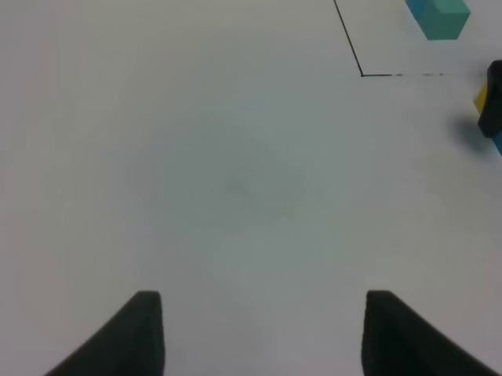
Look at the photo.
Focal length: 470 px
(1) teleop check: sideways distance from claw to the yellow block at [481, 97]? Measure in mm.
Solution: 220 millimeters right
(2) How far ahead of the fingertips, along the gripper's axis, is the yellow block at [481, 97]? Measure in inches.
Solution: 14.3 inches
